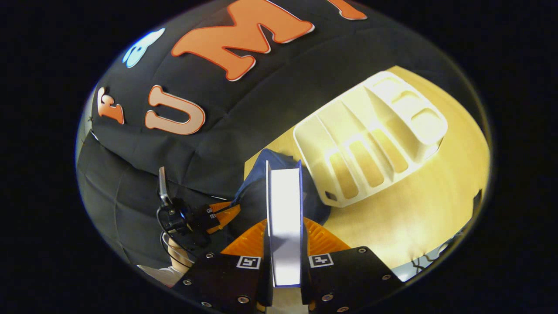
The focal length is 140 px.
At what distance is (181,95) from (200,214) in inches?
17.33

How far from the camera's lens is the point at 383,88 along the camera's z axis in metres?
0.23

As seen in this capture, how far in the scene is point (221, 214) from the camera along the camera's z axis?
0.26 m

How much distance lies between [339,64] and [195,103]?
55.3cm

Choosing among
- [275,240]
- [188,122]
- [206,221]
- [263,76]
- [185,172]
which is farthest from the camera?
[185,172]

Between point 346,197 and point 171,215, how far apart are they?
444 mm

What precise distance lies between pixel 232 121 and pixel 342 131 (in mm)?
429

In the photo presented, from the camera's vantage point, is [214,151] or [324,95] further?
[214,151]

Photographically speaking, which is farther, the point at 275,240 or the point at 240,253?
the point at 275,240

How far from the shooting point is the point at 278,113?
566 millimetres

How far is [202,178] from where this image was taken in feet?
2.42

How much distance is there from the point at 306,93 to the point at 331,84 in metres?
0.11

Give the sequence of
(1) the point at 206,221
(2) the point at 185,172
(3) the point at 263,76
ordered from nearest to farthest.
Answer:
(1) the point at 206,221 < (3) the point at 263,76 < (2) the point at 185,172

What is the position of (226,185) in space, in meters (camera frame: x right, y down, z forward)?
(-0.336, 0.171, 0.828)

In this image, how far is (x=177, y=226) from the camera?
6.48 inches

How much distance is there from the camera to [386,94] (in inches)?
8.77

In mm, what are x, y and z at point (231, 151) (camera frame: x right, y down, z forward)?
(-254, -55, 716)

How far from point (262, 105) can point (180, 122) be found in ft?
1.18

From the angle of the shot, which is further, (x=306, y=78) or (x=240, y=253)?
(x=306, y=78)

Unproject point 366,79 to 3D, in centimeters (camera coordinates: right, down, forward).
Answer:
(38.0, -40.5, 42.2)

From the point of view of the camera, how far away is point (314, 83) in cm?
44.4

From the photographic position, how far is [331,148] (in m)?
0.43

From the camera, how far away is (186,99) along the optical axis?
37.4 centimetres
